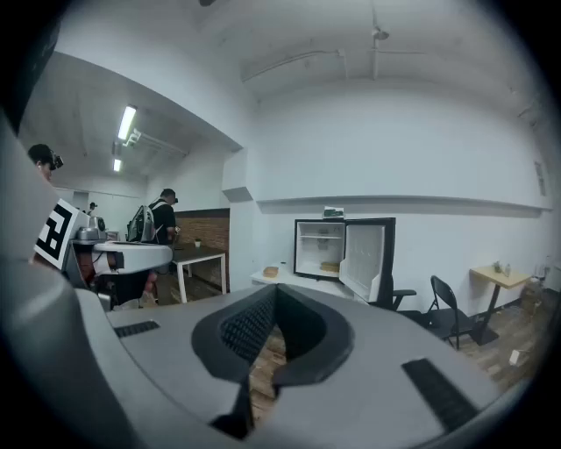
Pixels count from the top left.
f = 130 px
The z-distance from the camera to the point at [291, 306] is 9 cm.
The z-distance from the camera to the point at [183, 166] is 269 cm.
Of the point at [272, 245] and the point at [212, 225], nearest the camera position is the point at [272, 245].
The point at [201, 163] and the point at [272, 245] are 218 cm apart.
The camera is separated from the point at [369, 199] by 120 cm.
The picture puts the point at [176, 179] at a depth of 282 cm.
Straight-line distance, the point at [291, 306] to the point at [183, 166]: 379 cm.
In this image, the depth of the point at [201, 163] is roughly 232 cm.
